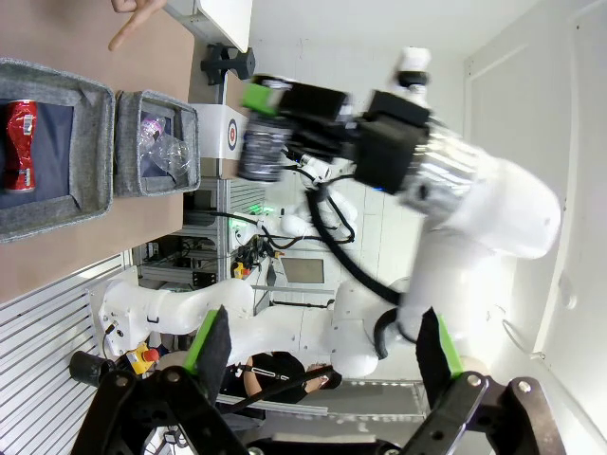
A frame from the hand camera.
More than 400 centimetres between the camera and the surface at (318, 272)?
no
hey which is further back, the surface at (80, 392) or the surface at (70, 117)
the surface at (80, 392)
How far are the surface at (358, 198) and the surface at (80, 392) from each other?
around 302 centimetres
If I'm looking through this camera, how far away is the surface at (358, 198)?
around 339 centimetres
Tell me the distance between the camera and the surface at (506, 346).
around 206 centimetres
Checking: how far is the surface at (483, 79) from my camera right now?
around 268 centimetres
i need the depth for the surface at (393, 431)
around 306 centimetres
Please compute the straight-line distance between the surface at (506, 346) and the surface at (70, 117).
around 261 centimetres
